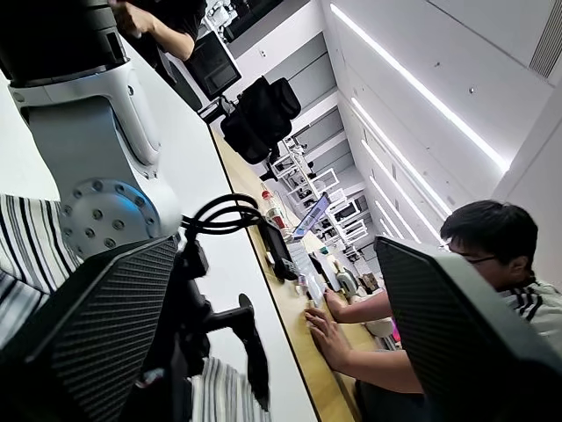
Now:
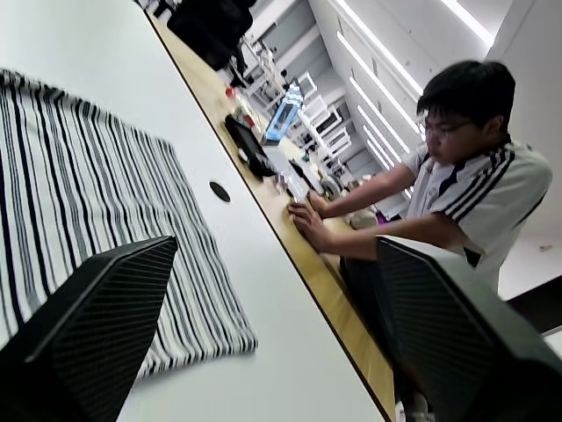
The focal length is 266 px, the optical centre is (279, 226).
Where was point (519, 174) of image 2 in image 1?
[548, 321]
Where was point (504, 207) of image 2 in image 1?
hidden
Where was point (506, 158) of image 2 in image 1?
[533, 301]
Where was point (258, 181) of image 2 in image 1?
[280, 282]
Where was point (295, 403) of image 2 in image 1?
out of view
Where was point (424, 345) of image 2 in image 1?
on the gripper
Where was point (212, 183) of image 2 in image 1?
[240, 294]
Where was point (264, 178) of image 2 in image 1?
[286, 280]
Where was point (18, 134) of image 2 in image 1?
hidden
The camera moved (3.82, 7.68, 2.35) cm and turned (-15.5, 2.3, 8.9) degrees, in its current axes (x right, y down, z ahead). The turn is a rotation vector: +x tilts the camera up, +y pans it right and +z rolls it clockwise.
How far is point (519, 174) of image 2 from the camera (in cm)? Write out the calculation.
Match in image 1: (548, 321)
Lens distortion: small
Corrected for the turn = (548, 321) rotated by (15.5, -2.3, -8.9) degrees = (523, 206)
Shift in y = 206 - 174 = 32 px
Pixels from centre = 206 - 226 = -20 px
Depth = (focal length × move down - pixels from centre × move ahead) / shift = (266 × 7.68 - (-20) × 2.35) / 32 = (2042.88 - (-47)) / 32 = 2089.88 / 32 = 65.3 cm
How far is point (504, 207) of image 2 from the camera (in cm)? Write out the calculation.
Match in image 1: hidden, so can't triangulate
Depth ≈ 64.9 cm
